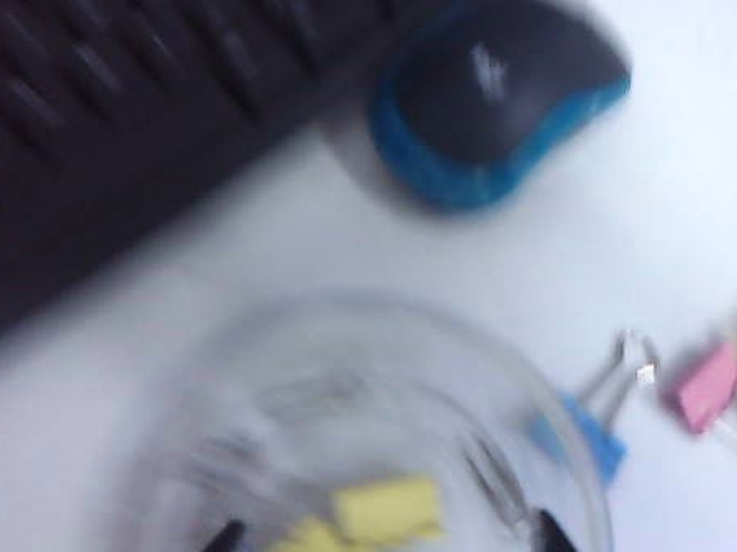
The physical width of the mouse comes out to 5.5 centimetres.
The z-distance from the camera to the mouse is 21.4 centimetres.
